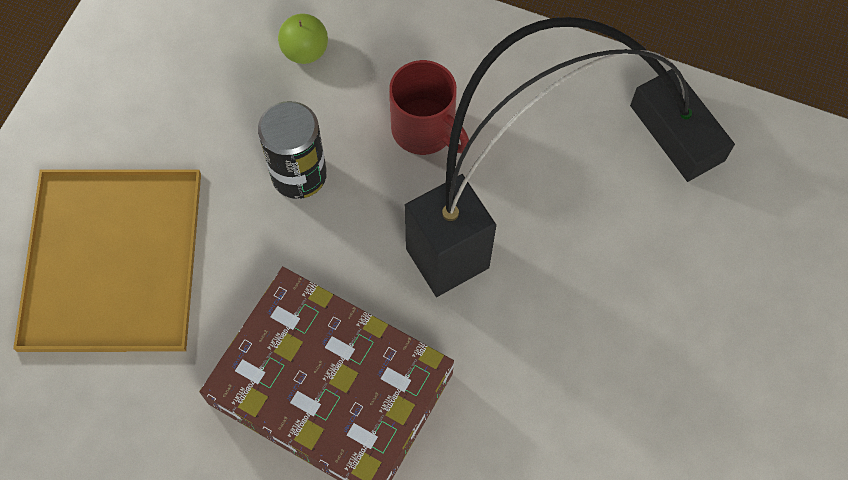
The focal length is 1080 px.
[request] Estimate the camera's range to the tray at column 109, row 262. Give it in feet.
[reply] about 4 ft
[request] Guess how far the spot at pixel column 47, row 150 is from the lens. Give it in feet.
[reply] about 4 ft
[request] Tell me the distance from the viewpoint to the mug at column 423, row 99. Give it in feet.
[reply] about 4 ft
[request] Give the depth of the spot at pixel column 179, row 302 relative to the camera. Give it in feet.
[reply] about 4 ft
[request] please estimate depth for the box at column 328, row 381
Give it in feet.
[reply] about 4 ft
